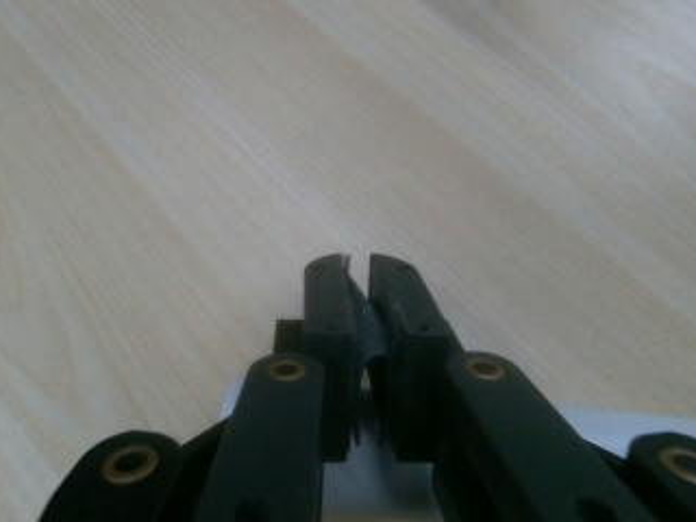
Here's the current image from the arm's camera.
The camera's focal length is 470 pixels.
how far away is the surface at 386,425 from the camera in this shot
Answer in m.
0.086 metres.
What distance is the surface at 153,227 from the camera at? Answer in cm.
13.0 centimetres.
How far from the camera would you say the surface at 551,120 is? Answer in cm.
15.0 centimetres.
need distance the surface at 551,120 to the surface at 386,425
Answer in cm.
11.2 centimetres.
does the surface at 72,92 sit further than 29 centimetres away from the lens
No.
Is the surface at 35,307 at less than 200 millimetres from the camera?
Yes.
